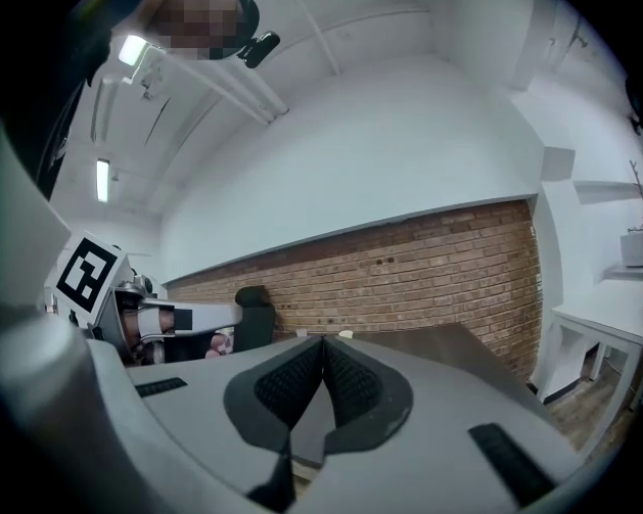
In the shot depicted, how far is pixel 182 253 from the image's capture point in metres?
1.796

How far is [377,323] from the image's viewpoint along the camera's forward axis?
2.831 feet

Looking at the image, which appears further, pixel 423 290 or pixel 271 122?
pixel 271 122

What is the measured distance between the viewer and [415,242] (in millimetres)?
809

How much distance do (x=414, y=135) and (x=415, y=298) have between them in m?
0.979

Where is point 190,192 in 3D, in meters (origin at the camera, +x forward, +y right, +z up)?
(1.839, -1.977, 0.979)

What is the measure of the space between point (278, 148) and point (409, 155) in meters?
1.003

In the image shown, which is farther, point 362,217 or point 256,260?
point 256,260

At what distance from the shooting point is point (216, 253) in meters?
1.374

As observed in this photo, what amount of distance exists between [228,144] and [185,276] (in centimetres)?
186.0

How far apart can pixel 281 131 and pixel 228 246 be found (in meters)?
1.141

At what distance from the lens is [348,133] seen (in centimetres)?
88.2

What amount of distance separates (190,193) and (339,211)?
94.19 inches

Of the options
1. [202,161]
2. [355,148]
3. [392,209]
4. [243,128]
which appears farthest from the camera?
[202,161]

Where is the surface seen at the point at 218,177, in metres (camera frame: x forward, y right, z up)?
(1.490, -1.195, 0.926)

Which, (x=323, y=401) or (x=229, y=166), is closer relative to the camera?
(x=323, y=401)

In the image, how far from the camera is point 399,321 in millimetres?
812

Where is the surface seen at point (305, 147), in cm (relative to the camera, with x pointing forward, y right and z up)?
(101.3, -12.3, 81.5)

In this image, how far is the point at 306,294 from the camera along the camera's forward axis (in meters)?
1.078

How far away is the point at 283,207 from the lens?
1045 mm

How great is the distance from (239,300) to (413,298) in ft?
4.184

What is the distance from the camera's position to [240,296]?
3.855 ft

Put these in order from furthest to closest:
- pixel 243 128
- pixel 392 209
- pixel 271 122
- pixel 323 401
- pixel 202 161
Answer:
1. pixel 202 161
2. pixel 243 128
3. pixel 271 122
4. pixel 392 209
5. pixel 323 401
